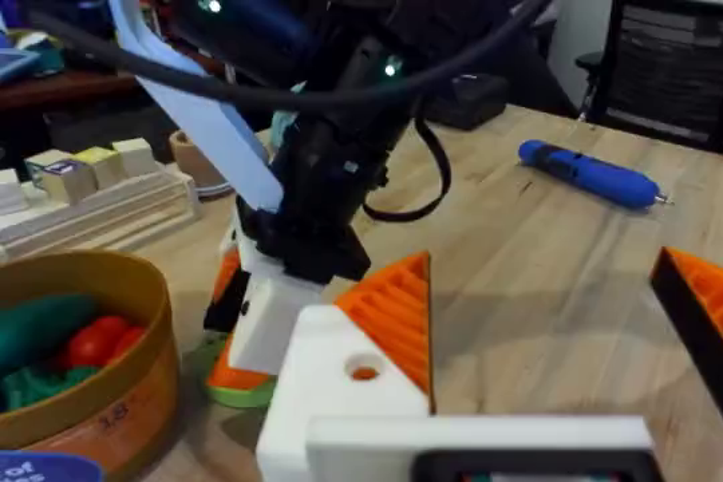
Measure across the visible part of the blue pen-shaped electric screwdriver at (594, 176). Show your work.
Physical span ≈ 21.3 cm
Edge pixels: (520, 152), (667, 201)
Span in pixels = √((667 − 520)² + (201 − 152)²) = 155 px
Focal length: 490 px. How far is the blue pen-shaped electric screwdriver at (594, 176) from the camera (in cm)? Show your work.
Depth = focal length × physical span / span in pixels = 490 × 21.3 / 155 = 67.3 cm
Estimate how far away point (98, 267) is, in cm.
32.7
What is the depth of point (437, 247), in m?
0.535
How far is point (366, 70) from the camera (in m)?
0.243
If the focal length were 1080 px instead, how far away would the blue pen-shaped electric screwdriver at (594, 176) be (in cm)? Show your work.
Depth = focal length × physical span / span in pixels = 1080 × 21.3 / 155 = 148.4 cm
